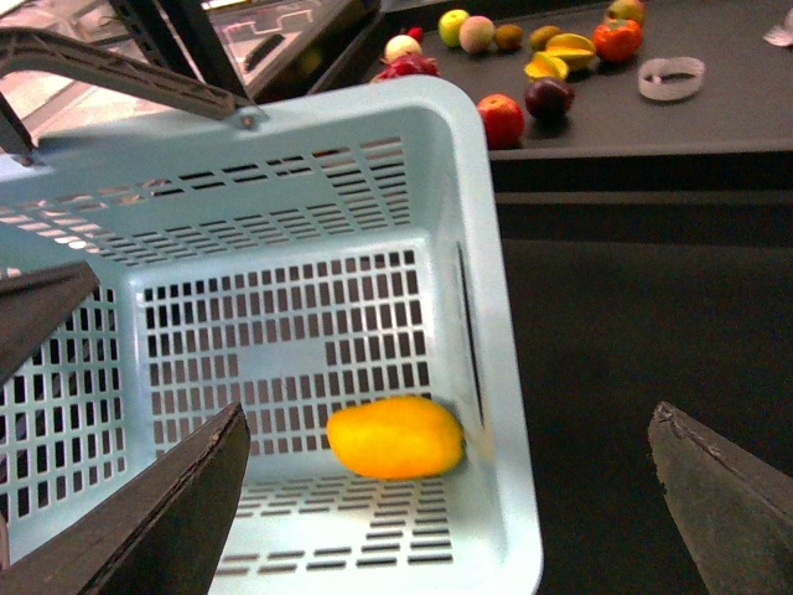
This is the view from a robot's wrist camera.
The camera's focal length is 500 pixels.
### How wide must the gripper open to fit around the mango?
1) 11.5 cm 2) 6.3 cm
2) 6.3 cm

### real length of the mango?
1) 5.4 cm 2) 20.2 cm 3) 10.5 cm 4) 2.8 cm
3) 10.5 cm

